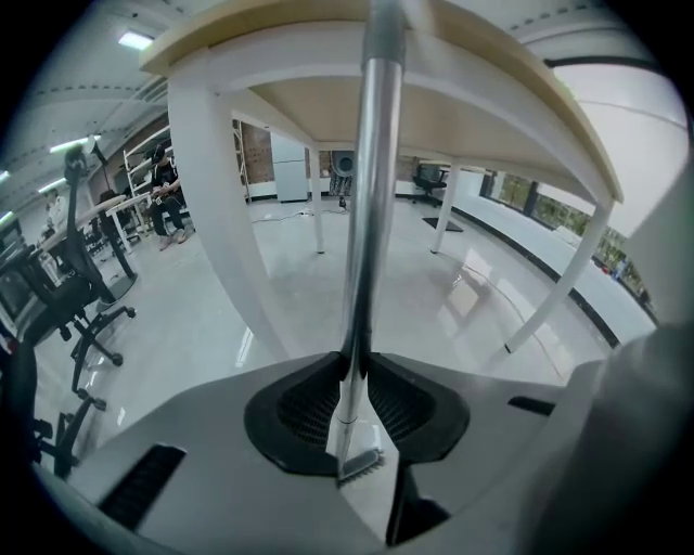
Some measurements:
Operator: farther from camera: the spot at pixel (238, 347) or the spot at pixel (236, 181)?
Robot: It's the spot at pixel (238, 347).
Operator: Which is nearer in depth, the spot at pixel (492, 236) or the spot at pixel (474, 284)?
Robot: The closer one is the spot at pixel (474, 284).
Operator: What's the z-distance of the spot at pixel (268, 334) from the camera in inches?
Robot: Approximately 9.7 inches.
Operator: Report the depth value at the spot at pixel (245, 155). [inches]
Robot: It's 87.0 inches away.
Operator: i need the depth for the spot at pixel (411, 160)
[inches]
Robot: 97.2 inches, roughly.
Operator: Straight-line distance, the spot at pixel (474, 284) to the spot at pixel (245, 155) in inches?
Robot: Looks like 143.8 inches.
Operator: How far is the spot at pixel (411, 160) located from the spot at pixel (492, 236) in inches?
Robot: Close to 76.0 inches.
